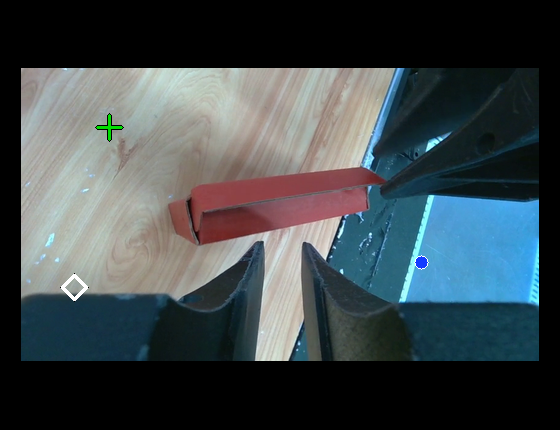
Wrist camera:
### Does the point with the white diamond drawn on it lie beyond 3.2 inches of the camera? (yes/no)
yes

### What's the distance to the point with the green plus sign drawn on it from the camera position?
7.4 inches

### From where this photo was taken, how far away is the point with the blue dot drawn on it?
13.5 inches

